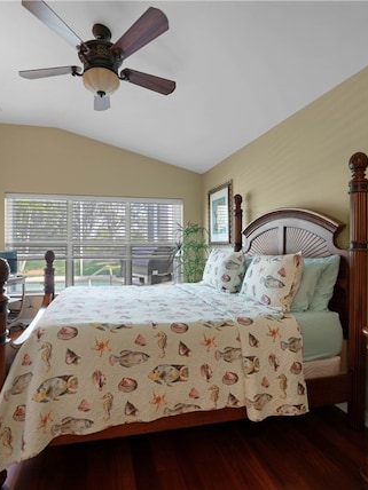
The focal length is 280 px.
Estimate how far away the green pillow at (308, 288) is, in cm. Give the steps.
Endpoints: (316, 258), (295, 312)
Physical size ~ 41.0 cm
Size in pixels = sqrt((316 - 295)**2 + (312 - 258)**2) = 58 px
Distance from the camera = focal length * physical size / size in pixels = 280 * 41.0 / 58 = 197.9 cm
